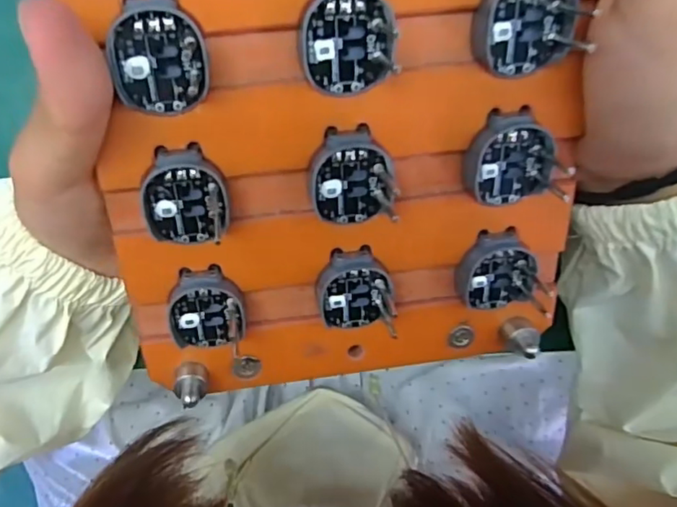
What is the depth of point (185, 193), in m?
0.166
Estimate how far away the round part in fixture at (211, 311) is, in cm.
19.2
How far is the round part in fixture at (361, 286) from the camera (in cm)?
19.5
